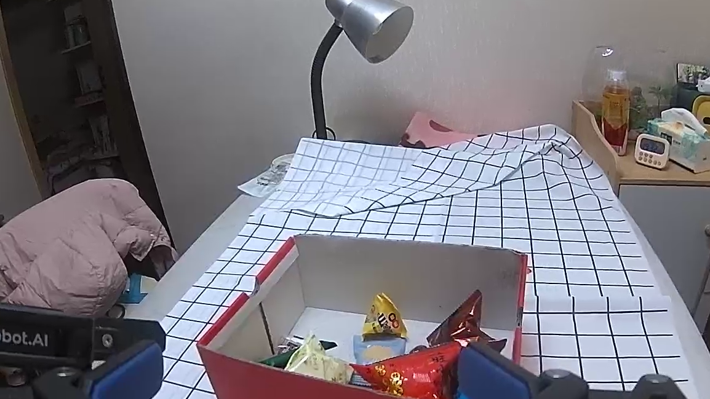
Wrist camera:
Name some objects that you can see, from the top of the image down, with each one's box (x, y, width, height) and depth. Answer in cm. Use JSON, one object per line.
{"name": "white digital timer", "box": [634, 133, 36, 37], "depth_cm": 74.7}
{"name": "red snack bag", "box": [427, 290, 79, 62], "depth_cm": 43.7}
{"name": "yellow snack bag", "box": [362, 293, 45, 45], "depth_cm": 51.0}
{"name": "yellow snack bag", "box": [285, 334, 68, 50], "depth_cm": 41.4}

